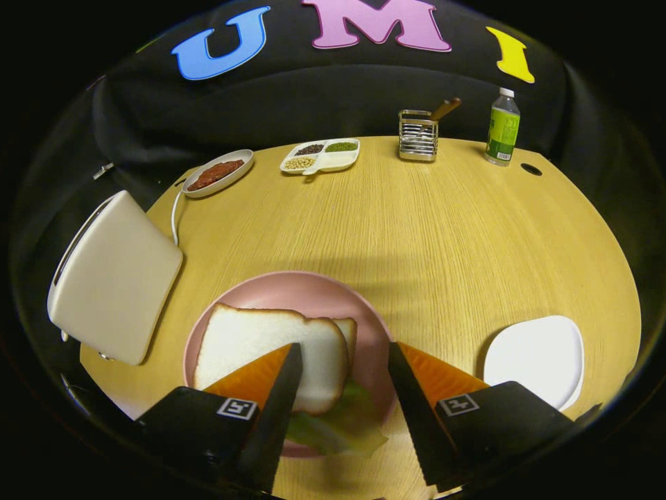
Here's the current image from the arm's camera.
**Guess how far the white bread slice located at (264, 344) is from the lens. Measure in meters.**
About 0.156 m.

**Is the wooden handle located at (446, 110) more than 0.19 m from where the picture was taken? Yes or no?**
yes

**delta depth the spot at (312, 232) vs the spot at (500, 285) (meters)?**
My estimate is 0.106 m.

